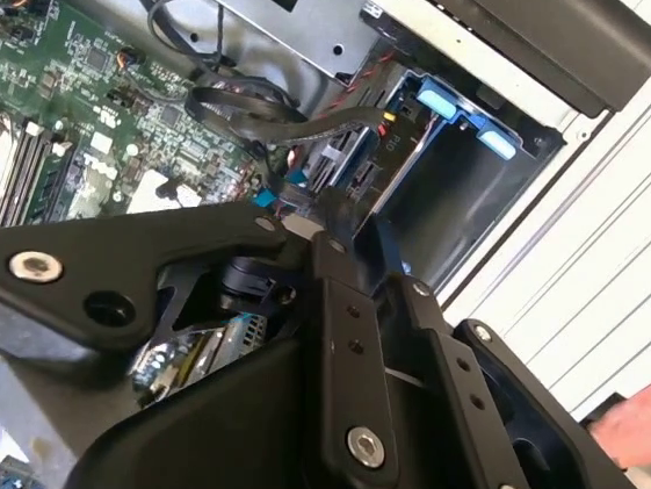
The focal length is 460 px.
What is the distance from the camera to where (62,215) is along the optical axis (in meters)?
0.366

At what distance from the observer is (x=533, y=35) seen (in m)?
0.160

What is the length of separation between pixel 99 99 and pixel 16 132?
2.78 inches

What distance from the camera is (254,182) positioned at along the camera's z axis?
0.347 meters

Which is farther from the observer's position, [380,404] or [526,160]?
[526,160]

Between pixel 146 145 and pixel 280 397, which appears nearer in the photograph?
pixel 280 397

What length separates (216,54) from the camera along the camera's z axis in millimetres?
308

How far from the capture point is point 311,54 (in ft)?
0.768

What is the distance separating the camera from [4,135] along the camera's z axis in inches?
13.40

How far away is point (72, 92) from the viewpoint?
327mm

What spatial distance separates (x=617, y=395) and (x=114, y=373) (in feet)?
2.199

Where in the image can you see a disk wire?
[269, 201]

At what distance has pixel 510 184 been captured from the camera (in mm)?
209

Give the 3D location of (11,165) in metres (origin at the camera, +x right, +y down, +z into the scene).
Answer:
(-0.237, -0.059, 0.347)

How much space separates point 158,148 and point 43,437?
304mm

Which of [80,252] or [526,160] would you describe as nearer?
[80,252]

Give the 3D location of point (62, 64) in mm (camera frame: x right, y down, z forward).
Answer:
(-183, -125, 320)

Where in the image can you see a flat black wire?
[315, 122]

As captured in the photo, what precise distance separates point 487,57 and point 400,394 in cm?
13.0
